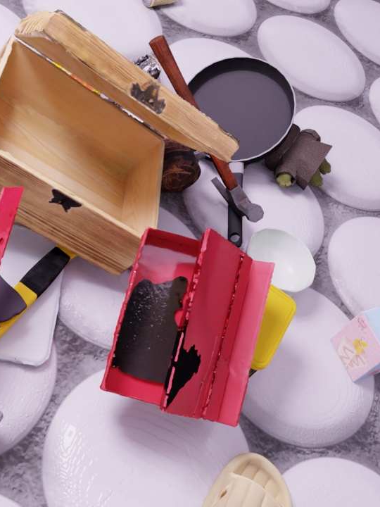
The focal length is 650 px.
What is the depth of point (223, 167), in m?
0.95
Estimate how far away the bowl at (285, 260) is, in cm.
101.3
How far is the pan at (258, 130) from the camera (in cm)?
110.7
